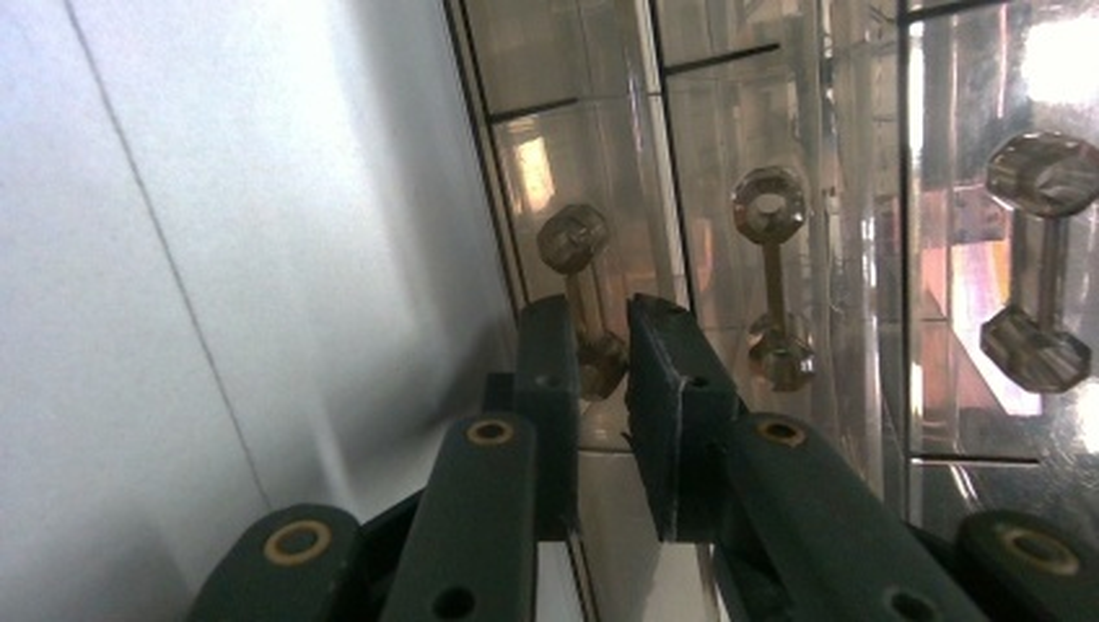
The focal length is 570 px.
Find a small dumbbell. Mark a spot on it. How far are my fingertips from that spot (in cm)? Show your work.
Where the fingertips would meet: at (593, 343), depth: about 11.2 cm
Small dumbbell: at (1043, 167), depth: about 7.3 cm
Ahead = object depth - fingertip depth = 7.3 - 11.2 = -3.9 cm
Right of the fingertips: about 5.6 cm
Down from the fingertips: about -2.5 cm
Total distance = sqrt(ahead^2 + right^2 + down^2) = sqrt((-3.9)^2 + 5.6^2 + (-2.5)^2) = 7.3 cm
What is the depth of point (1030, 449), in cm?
9.0
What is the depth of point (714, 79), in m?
0.089
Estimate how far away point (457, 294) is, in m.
0.101
